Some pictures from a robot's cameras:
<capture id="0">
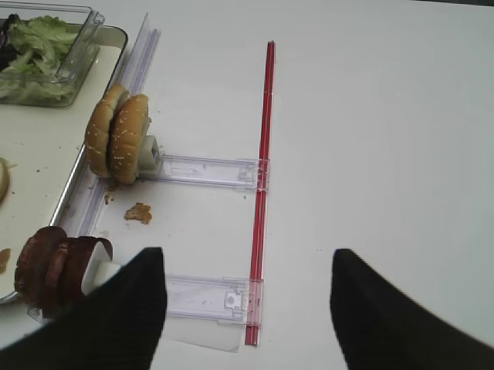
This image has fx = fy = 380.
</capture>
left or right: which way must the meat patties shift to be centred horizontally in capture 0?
Right
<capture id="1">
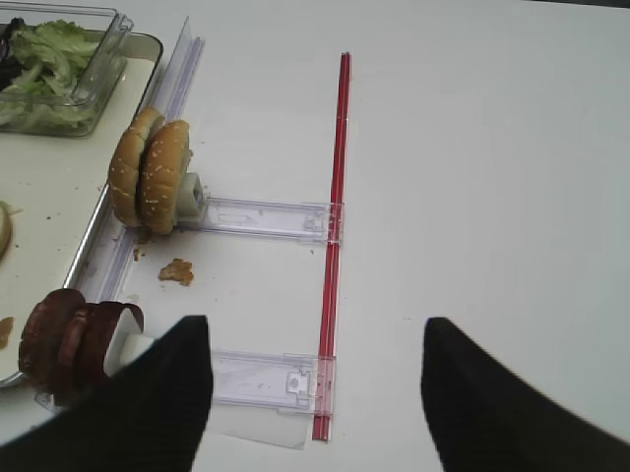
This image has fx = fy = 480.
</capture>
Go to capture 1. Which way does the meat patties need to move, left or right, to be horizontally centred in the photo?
Right
